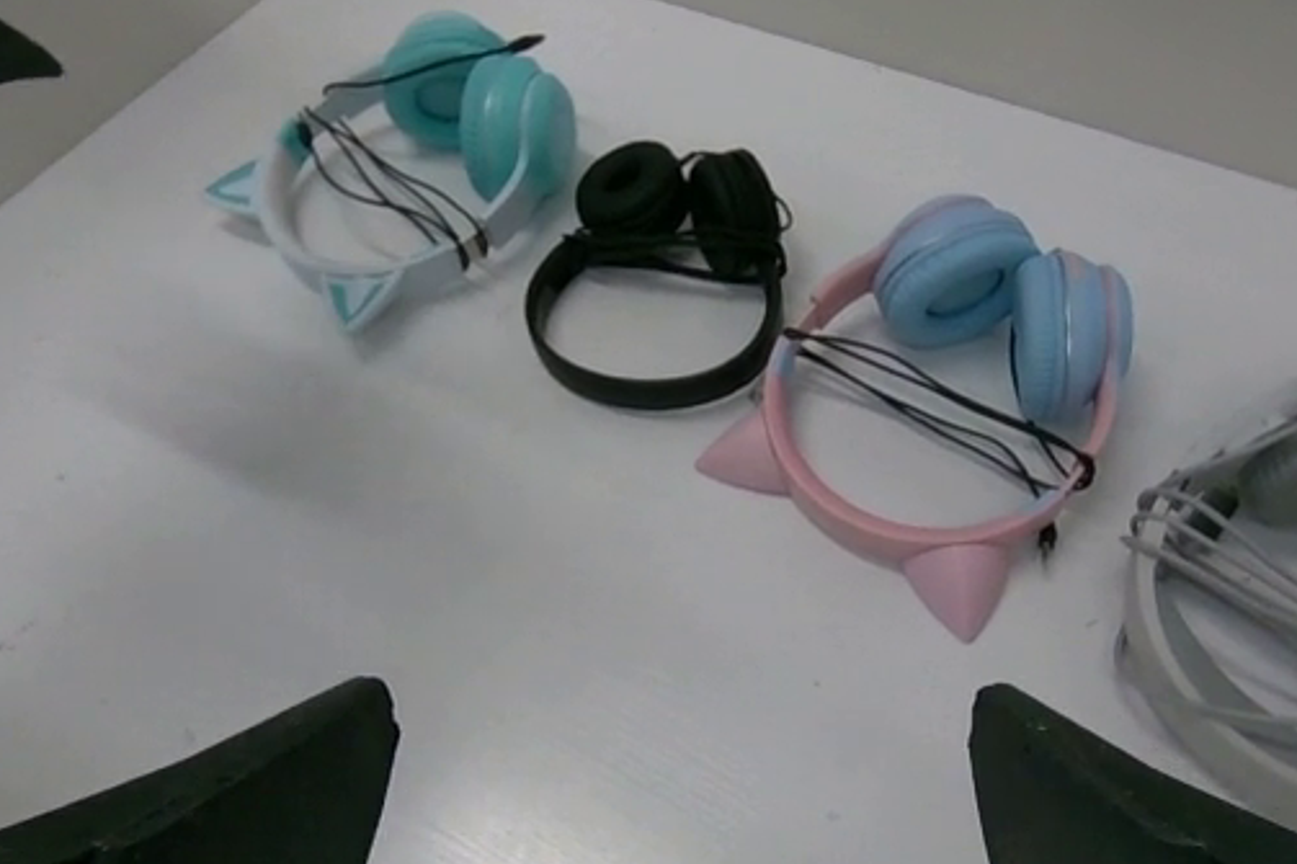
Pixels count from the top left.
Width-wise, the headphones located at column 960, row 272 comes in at 17.6 cm.
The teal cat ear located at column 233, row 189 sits 63.5 cm from the camera.
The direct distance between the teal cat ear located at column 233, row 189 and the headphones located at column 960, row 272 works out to 45.5 cm.
